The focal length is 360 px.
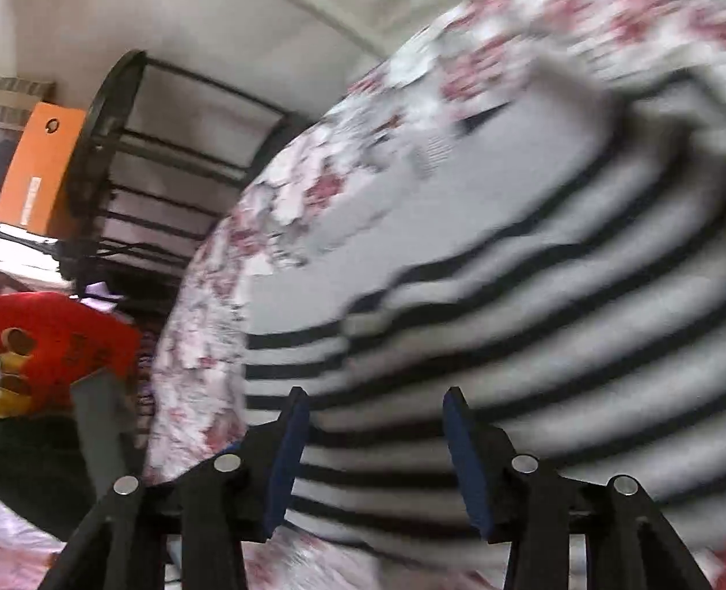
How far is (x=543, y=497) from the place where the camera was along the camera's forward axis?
0.197ft

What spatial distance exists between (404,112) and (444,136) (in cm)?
4.8

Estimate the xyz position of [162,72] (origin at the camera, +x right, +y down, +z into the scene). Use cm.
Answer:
(-47.9, -52.8, 61.6)

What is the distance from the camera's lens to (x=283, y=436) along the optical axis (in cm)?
9.3

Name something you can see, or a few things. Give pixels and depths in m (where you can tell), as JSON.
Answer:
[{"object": "black railing", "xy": [155, 157], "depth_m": 0.531}, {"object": "red printed bag", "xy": [40, 358]}, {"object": "orange box", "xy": [37, 174]}]

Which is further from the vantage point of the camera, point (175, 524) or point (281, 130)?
point (281, 130)

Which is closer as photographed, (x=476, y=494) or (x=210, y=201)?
(x=476, y=494)

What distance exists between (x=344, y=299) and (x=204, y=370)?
0.340 m

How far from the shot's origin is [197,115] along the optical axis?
0.771 m

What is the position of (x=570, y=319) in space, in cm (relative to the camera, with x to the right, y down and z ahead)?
(9.0, 1.0, 13.6)

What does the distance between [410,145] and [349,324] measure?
136 mm

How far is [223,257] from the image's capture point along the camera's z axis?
0.477 metres

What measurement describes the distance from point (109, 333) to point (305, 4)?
868 mm

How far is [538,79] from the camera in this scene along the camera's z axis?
0.511 ft

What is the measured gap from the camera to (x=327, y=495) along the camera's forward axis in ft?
0.813

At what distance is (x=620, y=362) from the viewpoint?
113 mm

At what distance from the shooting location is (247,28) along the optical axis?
0.560 metres
